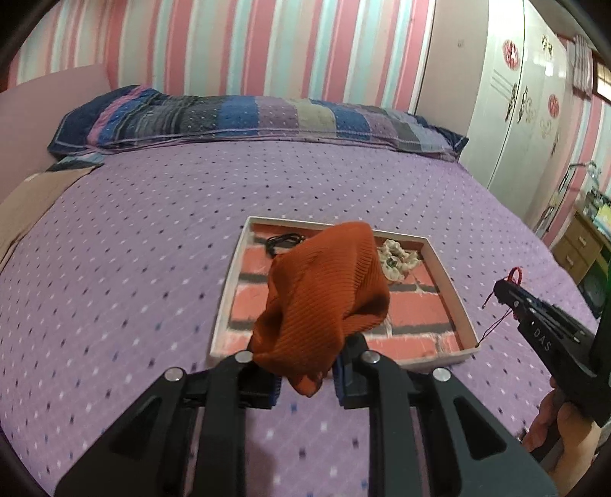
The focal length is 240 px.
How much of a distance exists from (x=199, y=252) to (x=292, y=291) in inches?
12.92

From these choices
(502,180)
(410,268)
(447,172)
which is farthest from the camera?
(502,180)

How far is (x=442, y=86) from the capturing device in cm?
109.3

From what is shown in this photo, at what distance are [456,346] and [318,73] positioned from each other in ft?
5.263

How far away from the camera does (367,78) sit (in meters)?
1.259

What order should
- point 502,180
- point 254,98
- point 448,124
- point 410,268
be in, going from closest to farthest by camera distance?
point 410,268, point 254,98, point 448,124, point 502,180

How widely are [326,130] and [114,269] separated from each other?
2.959 feet

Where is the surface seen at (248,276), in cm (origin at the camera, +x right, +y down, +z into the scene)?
(-8.2, 3.6, 32.6)

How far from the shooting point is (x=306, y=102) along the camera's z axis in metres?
1.061

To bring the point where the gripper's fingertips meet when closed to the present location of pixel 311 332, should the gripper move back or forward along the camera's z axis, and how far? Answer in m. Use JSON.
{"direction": "back", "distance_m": 0.066}

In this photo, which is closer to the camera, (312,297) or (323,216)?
(312,297)

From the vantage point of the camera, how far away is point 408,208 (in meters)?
0.556

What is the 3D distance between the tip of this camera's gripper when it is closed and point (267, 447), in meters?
0.158

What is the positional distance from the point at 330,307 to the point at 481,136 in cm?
158.1

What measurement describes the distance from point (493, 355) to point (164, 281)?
1.696ft

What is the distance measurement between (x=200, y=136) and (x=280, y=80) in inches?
32.01

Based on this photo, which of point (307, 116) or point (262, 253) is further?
point (307, 116)

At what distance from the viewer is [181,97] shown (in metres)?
1.031

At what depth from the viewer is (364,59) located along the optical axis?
116.3 cm

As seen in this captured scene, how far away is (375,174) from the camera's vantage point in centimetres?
71.6

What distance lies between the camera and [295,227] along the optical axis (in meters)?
0.393

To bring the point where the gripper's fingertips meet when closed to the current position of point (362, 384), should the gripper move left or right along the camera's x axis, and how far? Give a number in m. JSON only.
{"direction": "right", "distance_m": 0.020}

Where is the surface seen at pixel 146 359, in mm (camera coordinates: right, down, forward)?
(-185, 125, 205)

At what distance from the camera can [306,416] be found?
7.63 inches

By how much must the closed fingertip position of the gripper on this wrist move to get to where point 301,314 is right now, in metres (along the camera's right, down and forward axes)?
(-0.001, -0.017, -0.065)

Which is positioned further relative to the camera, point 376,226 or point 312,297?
point 376,226

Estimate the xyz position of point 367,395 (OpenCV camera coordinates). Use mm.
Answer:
(20, 47, 65)
